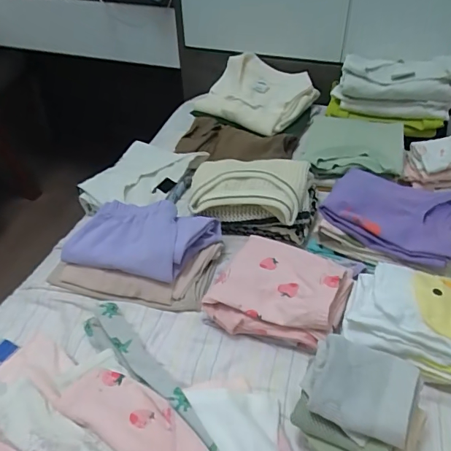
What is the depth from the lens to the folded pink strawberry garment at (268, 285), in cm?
61.2
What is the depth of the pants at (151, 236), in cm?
67.7
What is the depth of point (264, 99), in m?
0.952
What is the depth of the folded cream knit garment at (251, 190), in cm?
73.6
